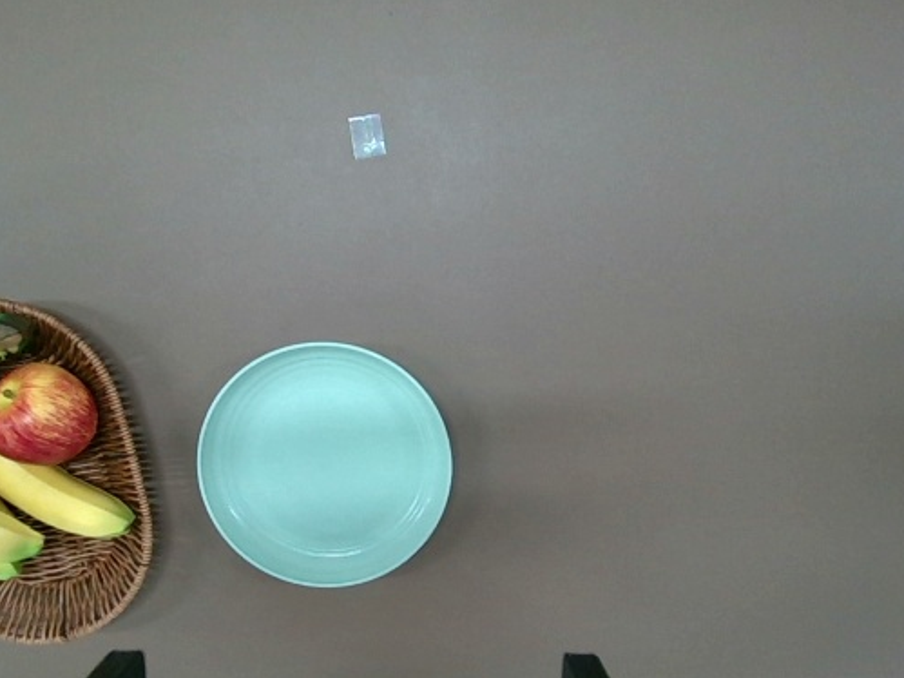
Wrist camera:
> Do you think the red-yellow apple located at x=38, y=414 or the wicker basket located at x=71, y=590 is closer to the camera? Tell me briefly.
That would be the red-yellow apple.
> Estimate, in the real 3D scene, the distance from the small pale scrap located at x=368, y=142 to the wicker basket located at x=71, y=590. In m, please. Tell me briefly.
It comes to 0.434 m.
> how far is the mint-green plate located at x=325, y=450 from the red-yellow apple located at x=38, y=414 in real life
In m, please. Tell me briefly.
roughly 0.209 m
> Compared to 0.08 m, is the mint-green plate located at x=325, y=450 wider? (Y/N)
Y
